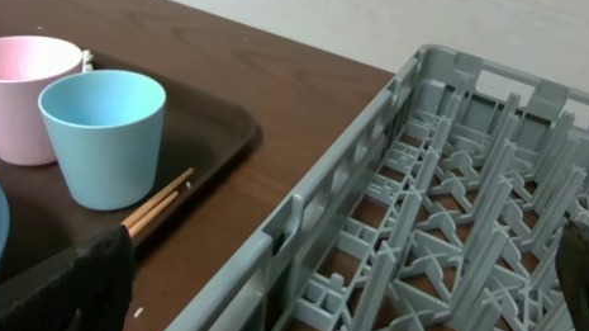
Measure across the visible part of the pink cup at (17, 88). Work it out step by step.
Real span: about 10.1 cm
Endpoints: (17, 36), (17, 164)
Apparent span = 164 - 36 = 128 px
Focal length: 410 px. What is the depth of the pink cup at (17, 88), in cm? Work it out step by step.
Depth = focal length * real span / apparent span = 410 * 10.1 / 128 = 32.4 cm
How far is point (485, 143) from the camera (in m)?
0.475
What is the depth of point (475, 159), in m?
0.440
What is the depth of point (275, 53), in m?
0.608
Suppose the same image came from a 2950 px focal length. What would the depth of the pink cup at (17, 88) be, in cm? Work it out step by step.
Depth = focal length * real span / apparent span = 2950 * 10.1 / 128 = 232.8 cm
